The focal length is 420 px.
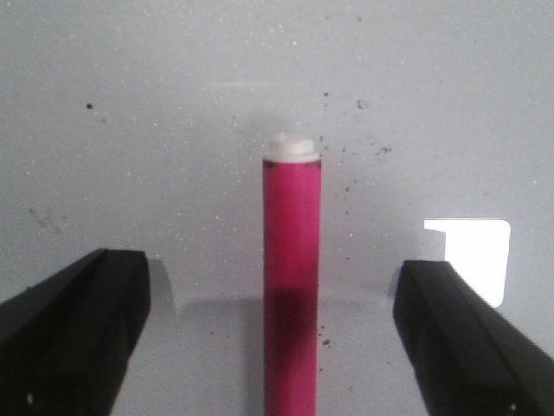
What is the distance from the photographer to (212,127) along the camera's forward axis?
0.120m

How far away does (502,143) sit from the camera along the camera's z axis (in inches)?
4.76

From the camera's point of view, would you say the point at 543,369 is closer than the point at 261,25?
Yes

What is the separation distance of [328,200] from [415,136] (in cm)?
3.0

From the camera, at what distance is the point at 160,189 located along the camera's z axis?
12.3cm

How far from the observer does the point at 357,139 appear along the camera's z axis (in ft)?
0.395

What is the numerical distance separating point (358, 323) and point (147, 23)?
105 millimetres

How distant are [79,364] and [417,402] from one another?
106 millimetres

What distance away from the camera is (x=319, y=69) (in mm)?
117

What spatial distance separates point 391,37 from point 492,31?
0.027m

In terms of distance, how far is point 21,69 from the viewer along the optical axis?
4.61 inches

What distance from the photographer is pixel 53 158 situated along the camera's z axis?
12.1 cm

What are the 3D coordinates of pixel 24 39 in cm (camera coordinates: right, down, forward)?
(-6.8, -4.0, 11.6)

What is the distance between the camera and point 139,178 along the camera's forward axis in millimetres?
122

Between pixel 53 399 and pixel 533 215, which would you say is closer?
pixel 53 399

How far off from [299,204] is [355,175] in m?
0.022

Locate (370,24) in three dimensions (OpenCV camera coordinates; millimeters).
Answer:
(25, -44, 115)

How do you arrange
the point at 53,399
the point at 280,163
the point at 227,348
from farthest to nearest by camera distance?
the point at 227,348
the point at 280,163
the point at 53,399

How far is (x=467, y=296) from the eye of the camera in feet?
0.308

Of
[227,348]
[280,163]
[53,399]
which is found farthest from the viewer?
[227,348]

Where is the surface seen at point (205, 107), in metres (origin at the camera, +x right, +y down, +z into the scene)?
(-0.020, -0.023, 0.119)

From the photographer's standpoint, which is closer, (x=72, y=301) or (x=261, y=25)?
(x=72, y=301)

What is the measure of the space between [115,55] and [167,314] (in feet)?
0.250
